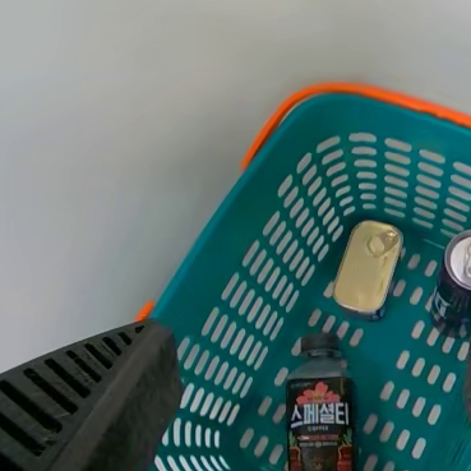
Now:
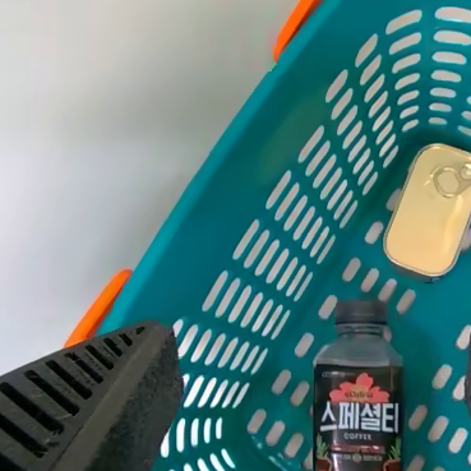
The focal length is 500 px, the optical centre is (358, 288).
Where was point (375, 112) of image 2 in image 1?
[318, 202]
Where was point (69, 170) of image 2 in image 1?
[111, 253]
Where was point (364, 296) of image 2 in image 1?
[324, 334]
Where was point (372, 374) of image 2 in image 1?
[326, 382]
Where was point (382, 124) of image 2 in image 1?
[325, 210]
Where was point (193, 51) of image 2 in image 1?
[194, 172]
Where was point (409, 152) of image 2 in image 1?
[352, 229]
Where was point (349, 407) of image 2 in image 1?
[310, 407]
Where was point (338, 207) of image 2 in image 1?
[299, 269]
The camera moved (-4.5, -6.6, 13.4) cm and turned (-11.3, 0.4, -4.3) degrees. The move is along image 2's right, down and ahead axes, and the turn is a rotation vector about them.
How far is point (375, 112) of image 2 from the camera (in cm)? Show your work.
Match in image 1: (318, 202)
Lens distortion: small
With the camera's turn undone = (318, 202) rotated by (11.3, -0.4, 4.3) degrees = (323, 92)
Shift in x = 323 − 375 = -52 px
Pixels from centre = 323 − 358 = -35 px
Depth = (focal length × move right − pixels from centre × move ahead) / shift = (500 × (-4.5) − (-35) × 13.4) / (-52) = (-2250 − (-469)) / (-52) = -1781 / (-52) = 34.2 cm
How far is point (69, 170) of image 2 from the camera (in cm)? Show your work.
Match in image 1: (111, 253)
Lens distortion: small
With the camera's turn undone = (111, 253) rotated by (11.3, -0.4, 4.3) degrees = (104, 131)
Shift in y = 131 − 170 = -39 px
Pixels from centre = 131 − 288 = -157 px
Depth = (focal length × move down − pixels from centre × move ahead) / shift = (500 × (-6.6) − (-157) × 13.4) / (-39) = (-3300 − (-2103.8)) / (-39) = -1196.2 / (-39) = 30.7 cm
